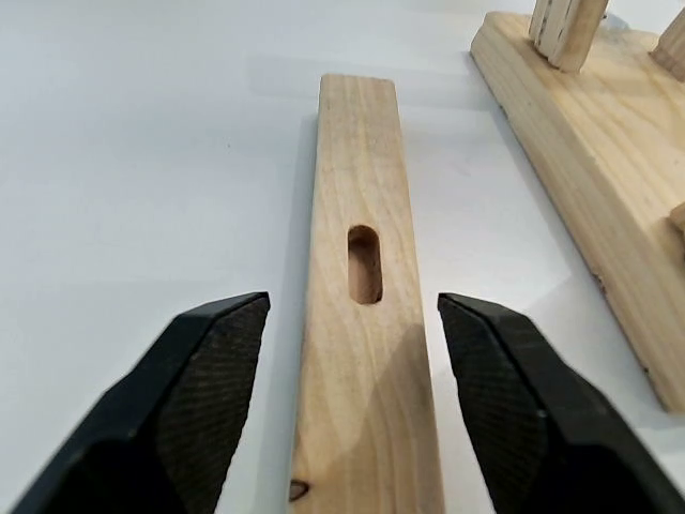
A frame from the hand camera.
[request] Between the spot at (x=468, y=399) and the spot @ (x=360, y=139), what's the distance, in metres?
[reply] 0.104 m
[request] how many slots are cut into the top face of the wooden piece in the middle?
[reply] There's one slot.
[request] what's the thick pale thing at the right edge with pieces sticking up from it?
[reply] It's a thick wooden board with smaller wooden pieces standing on it.
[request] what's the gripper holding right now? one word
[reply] Nothing
